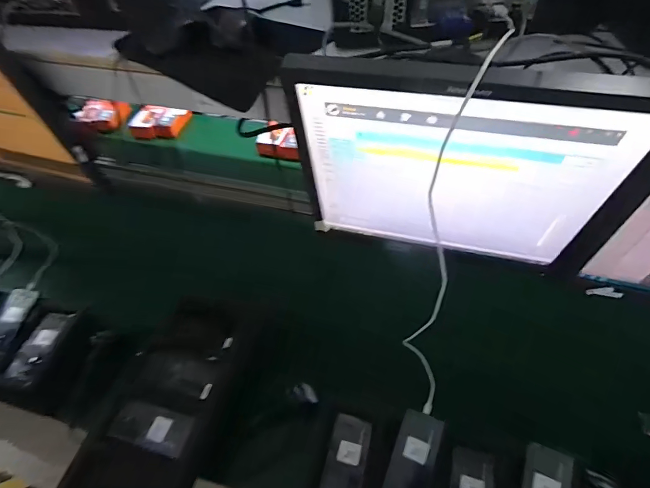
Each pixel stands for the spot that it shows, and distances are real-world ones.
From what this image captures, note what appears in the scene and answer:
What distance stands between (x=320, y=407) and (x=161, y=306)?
516mm

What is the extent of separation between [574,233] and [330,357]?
1.890ft

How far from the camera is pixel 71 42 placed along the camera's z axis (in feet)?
2.191

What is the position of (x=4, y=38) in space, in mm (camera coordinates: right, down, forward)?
(-488, -314, 570)

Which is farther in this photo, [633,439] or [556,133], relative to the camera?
[633,439]

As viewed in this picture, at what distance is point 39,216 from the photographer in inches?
40.11

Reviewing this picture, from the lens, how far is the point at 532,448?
65.4 cm

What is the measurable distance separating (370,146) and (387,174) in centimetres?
5.6

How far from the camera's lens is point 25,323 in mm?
950

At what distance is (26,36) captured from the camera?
0.603 metres

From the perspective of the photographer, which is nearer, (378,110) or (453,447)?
(378,110)

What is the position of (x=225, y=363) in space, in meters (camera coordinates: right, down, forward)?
(-0.219, 0.263, 0.813)

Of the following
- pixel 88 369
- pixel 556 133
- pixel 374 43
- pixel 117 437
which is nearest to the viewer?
pixel 556 133

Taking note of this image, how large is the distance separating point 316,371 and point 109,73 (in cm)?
68.8

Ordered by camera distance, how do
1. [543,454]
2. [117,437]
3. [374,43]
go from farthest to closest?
1. [117,437]
2. [543,454]
3. [374,43]

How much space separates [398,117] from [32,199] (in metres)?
1.018

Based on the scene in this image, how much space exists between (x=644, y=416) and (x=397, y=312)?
533mm

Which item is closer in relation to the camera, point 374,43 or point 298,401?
point 374,43

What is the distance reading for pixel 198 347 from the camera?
2.683 ft

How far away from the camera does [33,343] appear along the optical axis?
903 millimetres

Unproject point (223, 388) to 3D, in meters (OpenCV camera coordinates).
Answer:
(-0.215, 0.307, 0.789)

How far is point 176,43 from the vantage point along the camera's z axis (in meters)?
0.533

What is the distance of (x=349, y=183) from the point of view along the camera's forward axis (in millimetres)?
514
